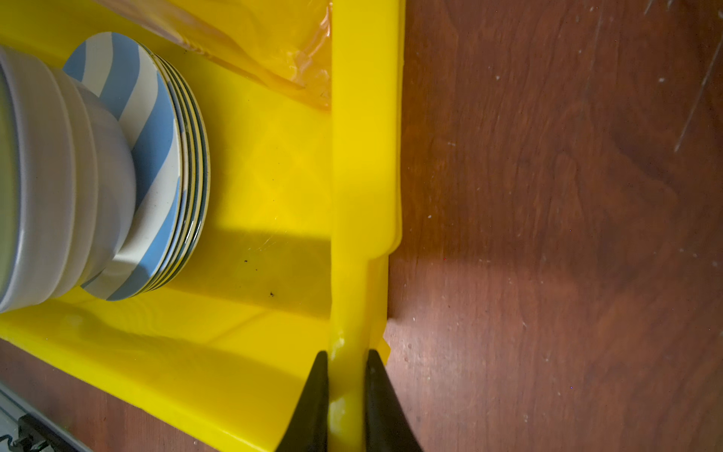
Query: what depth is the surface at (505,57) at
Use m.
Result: 0.142
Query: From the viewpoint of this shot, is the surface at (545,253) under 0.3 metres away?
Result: yes
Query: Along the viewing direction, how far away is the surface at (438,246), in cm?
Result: 15.9
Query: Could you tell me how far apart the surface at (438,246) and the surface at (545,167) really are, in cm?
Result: 6.9
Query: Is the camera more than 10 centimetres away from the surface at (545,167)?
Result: yes
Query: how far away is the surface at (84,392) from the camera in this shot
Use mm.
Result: 337
